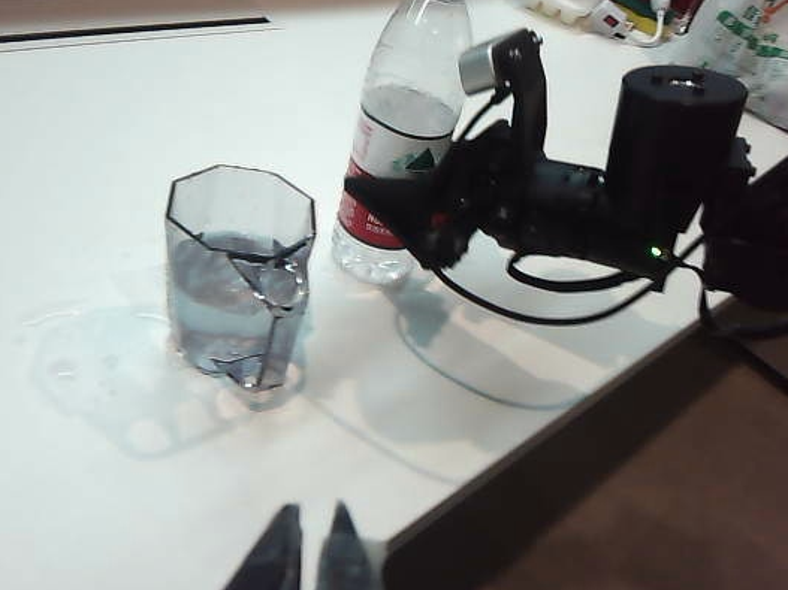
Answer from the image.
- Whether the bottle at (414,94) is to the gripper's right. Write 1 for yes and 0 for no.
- 1
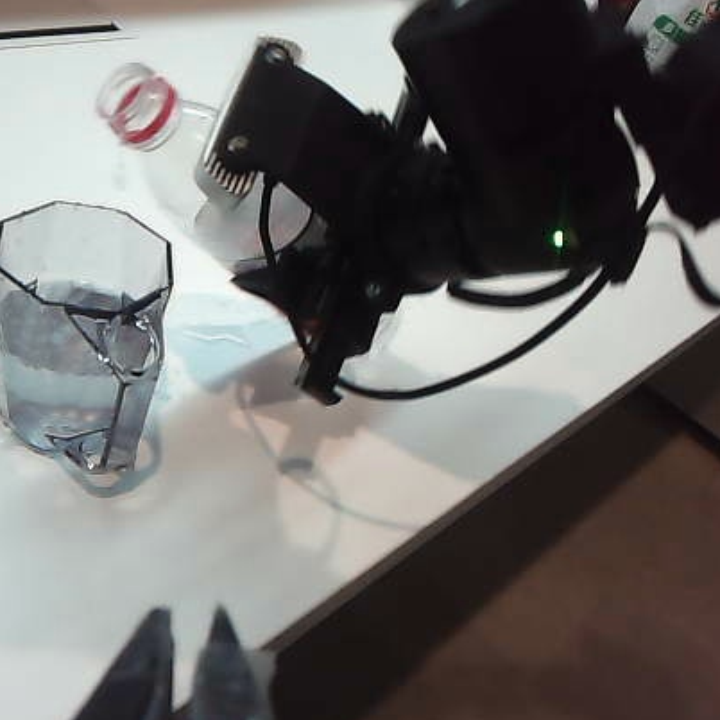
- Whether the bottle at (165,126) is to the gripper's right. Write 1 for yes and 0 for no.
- 0
